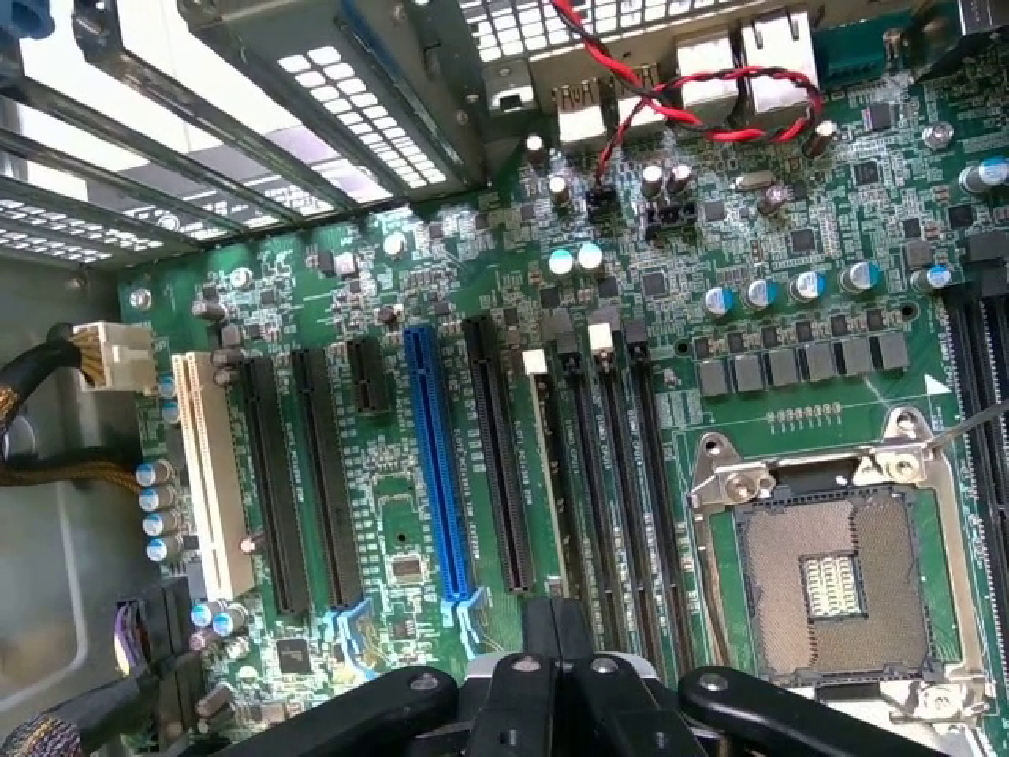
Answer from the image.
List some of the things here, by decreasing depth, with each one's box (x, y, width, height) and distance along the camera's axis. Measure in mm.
- white power connector: [74, 322, 84, 72], 214 mm
- green motherboard: [120, 52, 889, 702], 196 mm
- black cable bundle: [0, 669, 159, 88], 160 mm

